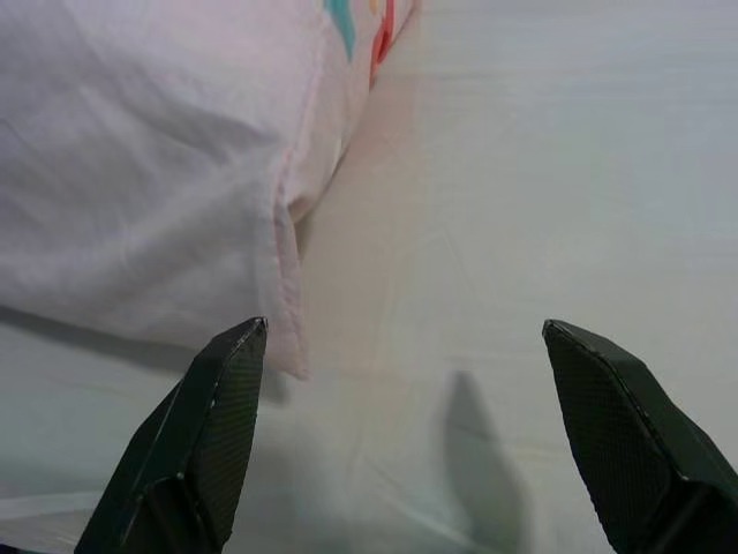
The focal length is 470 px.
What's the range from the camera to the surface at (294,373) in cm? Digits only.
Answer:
13.2
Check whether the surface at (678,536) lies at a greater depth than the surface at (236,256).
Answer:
nope
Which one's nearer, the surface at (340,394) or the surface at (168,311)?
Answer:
surface at (168,311)
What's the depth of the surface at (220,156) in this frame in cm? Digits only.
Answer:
11.9
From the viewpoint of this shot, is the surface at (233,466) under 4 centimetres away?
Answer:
nope
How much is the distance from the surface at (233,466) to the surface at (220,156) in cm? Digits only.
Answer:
7.7
